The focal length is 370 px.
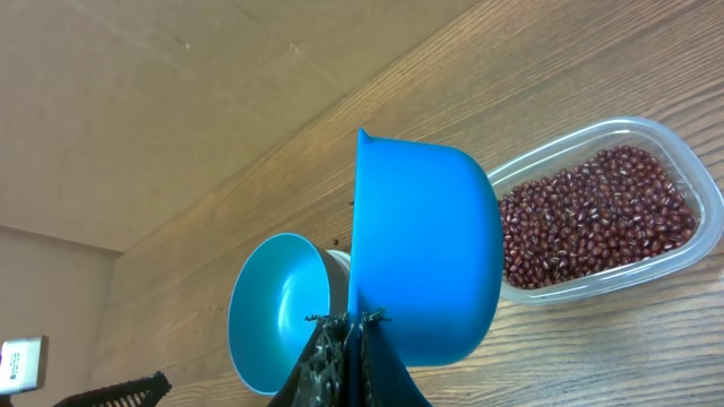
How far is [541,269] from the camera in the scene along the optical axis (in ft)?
0.938

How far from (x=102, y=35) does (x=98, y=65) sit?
0.165 ft

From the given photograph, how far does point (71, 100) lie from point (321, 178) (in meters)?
0.386

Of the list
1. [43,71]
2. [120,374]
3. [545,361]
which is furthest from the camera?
[120,374]

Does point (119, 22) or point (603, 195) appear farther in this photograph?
point (119, 22)

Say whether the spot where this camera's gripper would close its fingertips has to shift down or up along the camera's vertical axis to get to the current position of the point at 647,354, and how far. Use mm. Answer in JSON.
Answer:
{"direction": "down", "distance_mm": 80}

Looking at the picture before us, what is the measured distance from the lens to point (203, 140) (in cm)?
64.9

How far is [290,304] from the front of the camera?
0.467 meters

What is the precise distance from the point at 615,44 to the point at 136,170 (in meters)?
0.761

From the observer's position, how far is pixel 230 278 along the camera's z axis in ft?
2.101

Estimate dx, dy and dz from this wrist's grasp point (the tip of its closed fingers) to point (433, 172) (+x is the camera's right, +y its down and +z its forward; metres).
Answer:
(0.022, -0.044, 0.015)

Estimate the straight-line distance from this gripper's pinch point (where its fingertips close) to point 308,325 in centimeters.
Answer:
37.4

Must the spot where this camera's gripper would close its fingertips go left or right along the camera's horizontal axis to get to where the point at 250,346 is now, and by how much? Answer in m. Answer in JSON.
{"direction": "left", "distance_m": 0.128}

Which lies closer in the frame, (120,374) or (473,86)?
(473,86)

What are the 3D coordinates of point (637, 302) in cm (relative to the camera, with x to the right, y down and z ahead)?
(21.8, 7.9, 28.5)

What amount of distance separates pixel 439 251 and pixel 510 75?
38.7cm

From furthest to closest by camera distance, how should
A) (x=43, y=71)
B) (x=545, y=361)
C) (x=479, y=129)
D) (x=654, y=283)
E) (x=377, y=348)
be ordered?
(x=43, y=71), (x=479, y=129), (x=545, y=361), (x=654, y=283), (x=377, y=348)

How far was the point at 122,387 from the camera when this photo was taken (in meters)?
0.323

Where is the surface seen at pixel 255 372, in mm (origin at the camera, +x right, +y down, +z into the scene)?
(-115, 189, 403)

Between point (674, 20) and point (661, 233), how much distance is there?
0.215 meters

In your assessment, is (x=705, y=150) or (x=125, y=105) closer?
(x=705, y=150)

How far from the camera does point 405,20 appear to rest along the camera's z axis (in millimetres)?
494

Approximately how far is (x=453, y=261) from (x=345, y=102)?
524 millimetres

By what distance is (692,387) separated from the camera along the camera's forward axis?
0.830 ft

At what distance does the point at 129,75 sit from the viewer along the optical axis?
0.515 m

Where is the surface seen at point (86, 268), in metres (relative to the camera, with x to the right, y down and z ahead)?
(-0.717, 0.176, 0.955)

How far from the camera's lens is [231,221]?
69.6 cm
